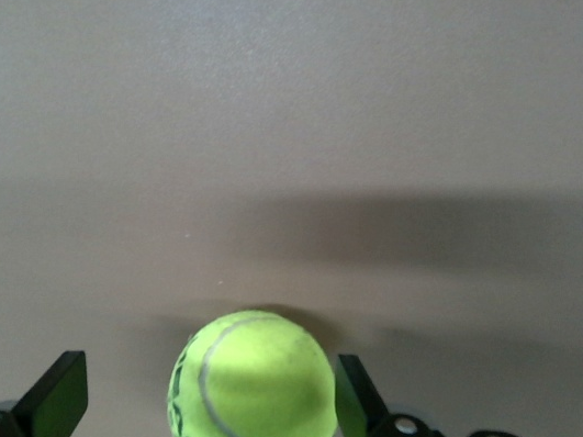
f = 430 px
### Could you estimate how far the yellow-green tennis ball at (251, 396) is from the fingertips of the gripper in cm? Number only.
1.8

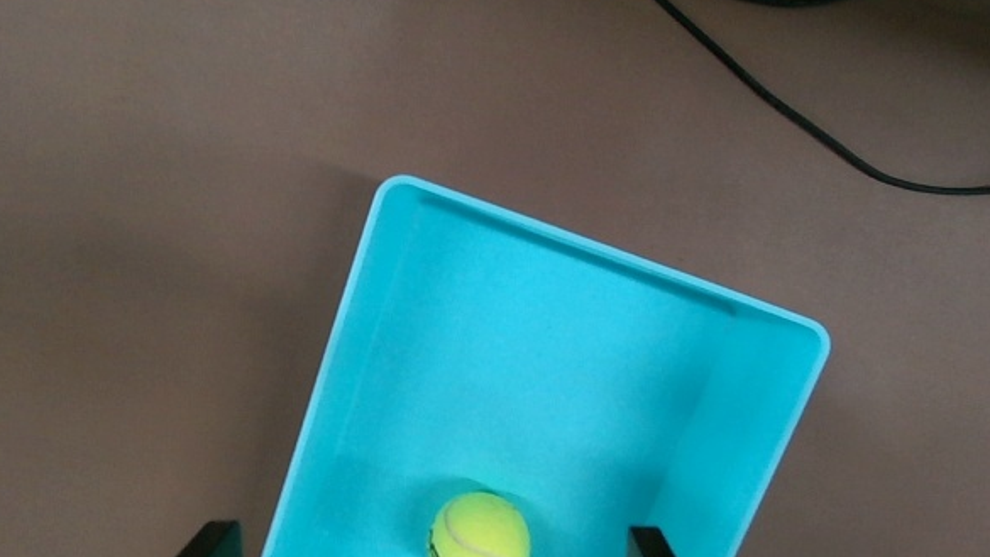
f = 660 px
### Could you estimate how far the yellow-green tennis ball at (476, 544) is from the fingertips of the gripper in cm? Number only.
24.4

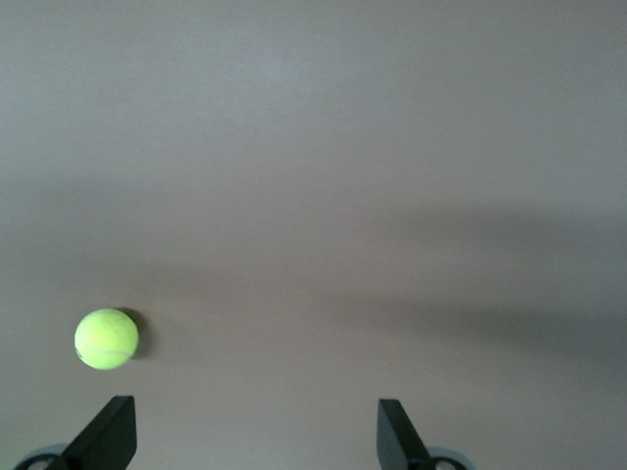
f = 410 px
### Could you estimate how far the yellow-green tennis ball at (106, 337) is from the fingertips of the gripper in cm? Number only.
35.2

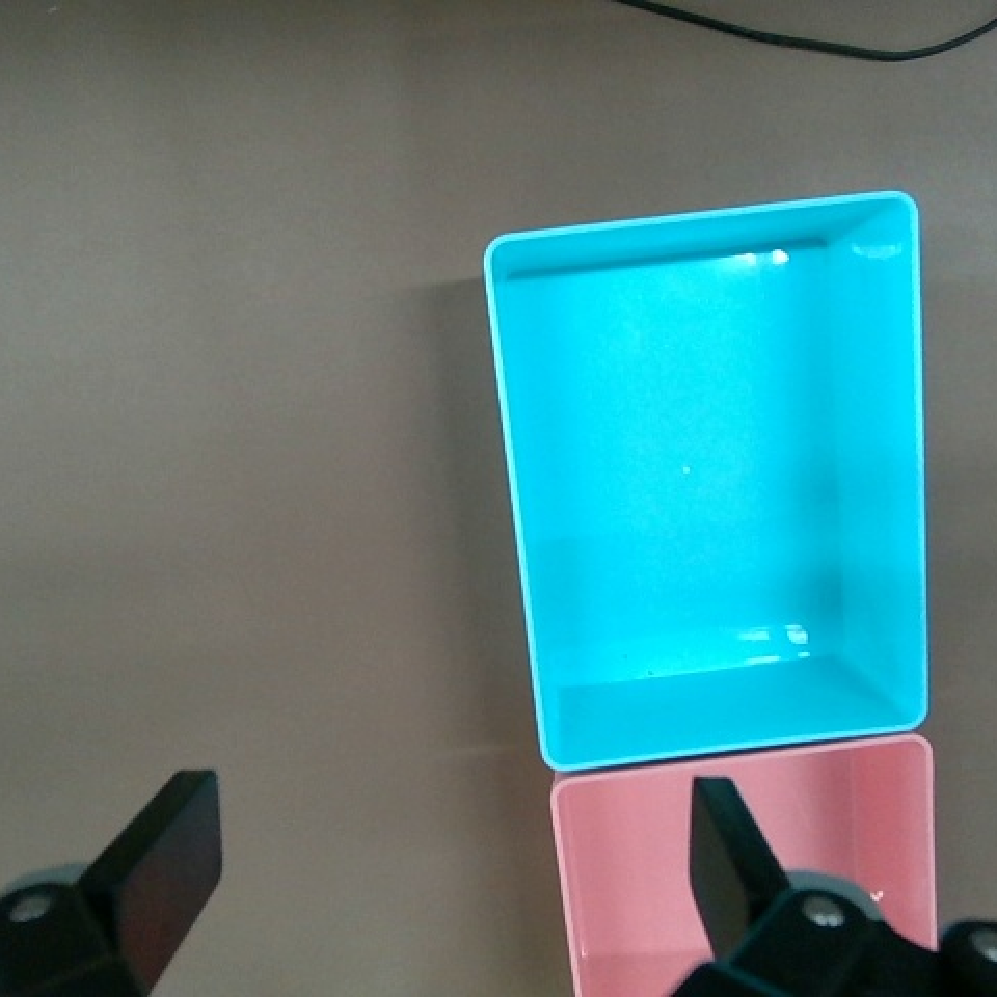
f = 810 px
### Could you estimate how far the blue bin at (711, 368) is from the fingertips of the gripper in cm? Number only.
43.8

